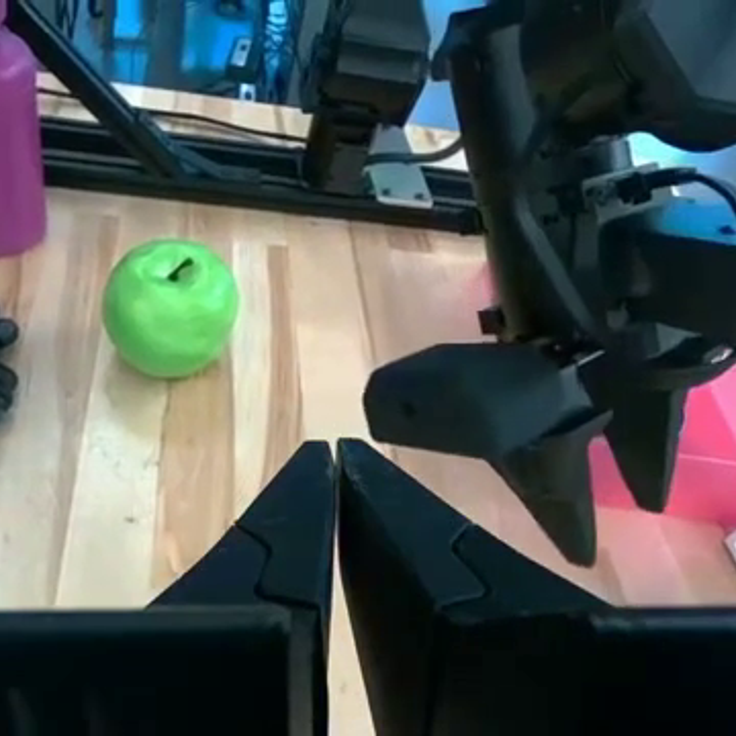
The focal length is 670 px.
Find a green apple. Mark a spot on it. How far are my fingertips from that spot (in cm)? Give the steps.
Where the fingertips would meet: pixel (347, 475), depth: about 10.9 cm
Green apple: pixel (170, 289), depth: about 37.5 cm
Ahead = object depth - fingertip depth = 37.5 - 10.9 = 26.6 cm
Right of the fingertips: about -7.3 cm
Down from the fingertips: about -5.9 cm
Distance = sqrt(ahead^2 + right^2 + down^2) = sqrt(26.6^2 + (-7.3)^2 + (-5.9)^2) = 28.2 cm
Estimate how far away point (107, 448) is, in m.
0.38
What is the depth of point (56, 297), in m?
0.45
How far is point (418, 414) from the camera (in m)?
0.22
